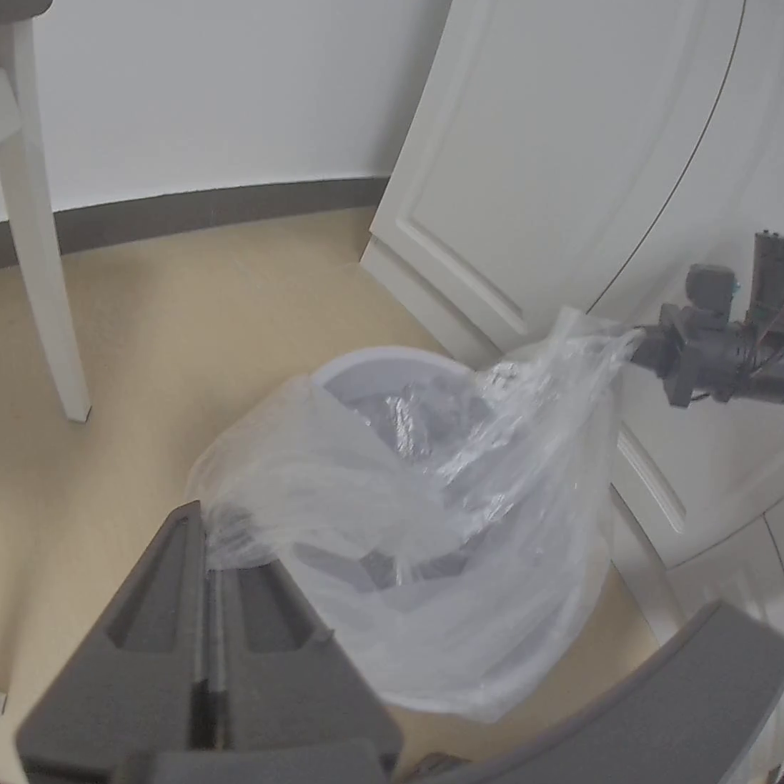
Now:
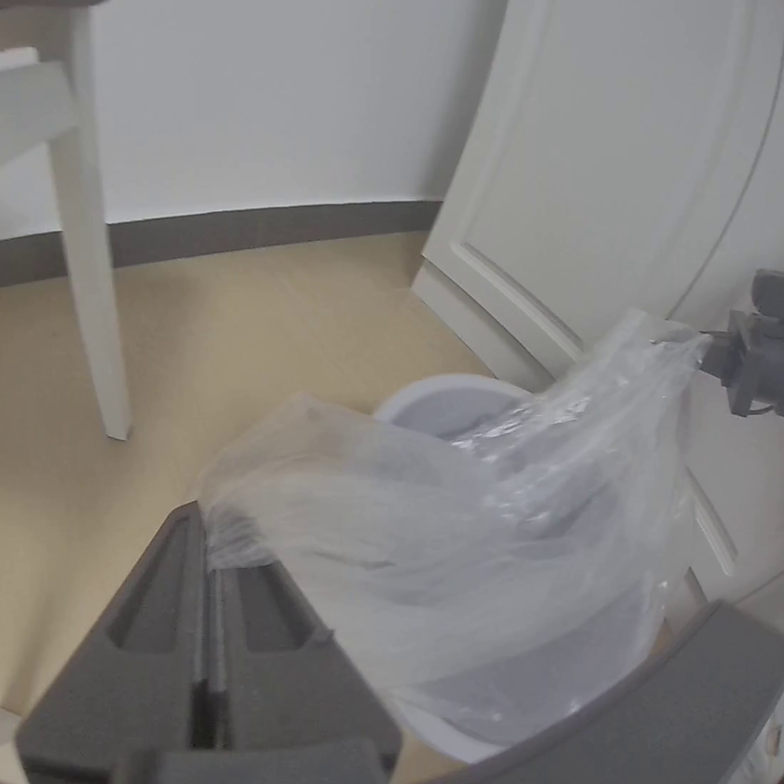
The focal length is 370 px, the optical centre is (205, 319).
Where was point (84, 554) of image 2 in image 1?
[55, 534]
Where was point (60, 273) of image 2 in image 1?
[11, 262]
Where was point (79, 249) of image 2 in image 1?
[27, 239]
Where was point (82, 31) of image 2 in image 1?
[23, 38]
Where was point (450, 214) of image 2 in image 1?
[396, 193]
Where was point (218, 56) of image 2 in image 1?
[165, 41]
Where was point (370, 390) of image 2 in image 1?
[320, 363]
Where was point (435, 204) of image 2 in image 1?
[382, 180]
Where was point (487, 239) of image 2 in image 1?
[430, 216]
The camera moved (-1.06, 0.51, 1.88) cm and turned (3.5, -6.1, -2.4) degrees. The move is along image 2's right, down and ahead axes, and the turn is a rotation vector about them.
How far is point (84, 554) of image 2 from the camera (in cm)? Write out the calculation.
Same point in image 1: (55, 534)
Lens distortion: too large to triangulate
Depth by eye: about 32.6 cm
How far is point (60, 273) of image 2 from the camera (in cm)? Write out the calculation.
Same point in image 1: (11, 262)
Lens distortion: too large to triangulate
Depth by eye: about 64.6 cm
